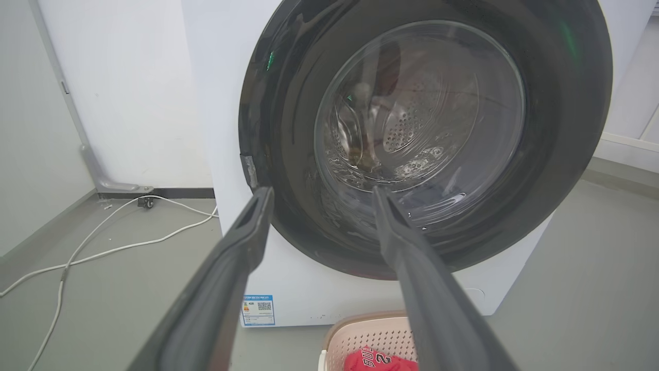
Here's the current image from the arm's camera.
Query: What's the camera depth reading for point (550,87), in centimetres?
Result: 31.9 centimetres
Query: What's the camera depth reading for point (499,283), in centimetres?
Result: 55.9 centimetres
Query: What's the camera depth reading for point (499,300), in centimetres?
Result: 59.3 centimetres
